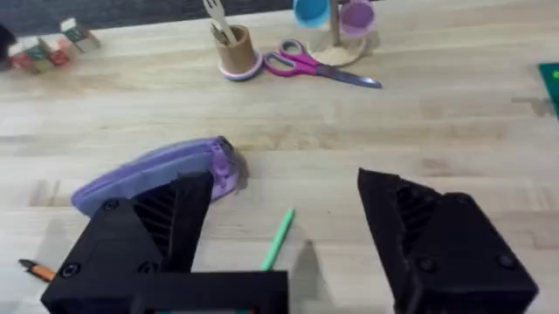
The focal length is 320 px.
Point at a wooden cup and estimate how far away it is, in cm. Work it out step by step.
Location: (233, 48)
Edges: (220, 55), (250, 45)
Size in the image = √((250 − 220)² + (55 − 45)²) = 32 px
True size ≈ 5.3 cm
Depth = focal length × true size ÷ size in the image = 320 × 5.3 ÷ 32 = 53.0 cm
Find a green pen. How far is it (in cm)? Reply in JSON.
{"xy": [279, 237], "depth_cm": 41.1}
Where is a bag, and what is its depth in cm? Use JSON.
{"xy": [157, 174], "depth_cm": 39.4}
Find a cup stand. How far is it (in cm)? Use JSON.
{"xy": [336, 25], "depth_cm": 50.7}
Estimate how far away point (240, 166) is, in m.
0.48
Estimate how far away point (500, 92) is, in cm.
46.0
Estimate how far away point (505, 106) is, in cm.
44.8
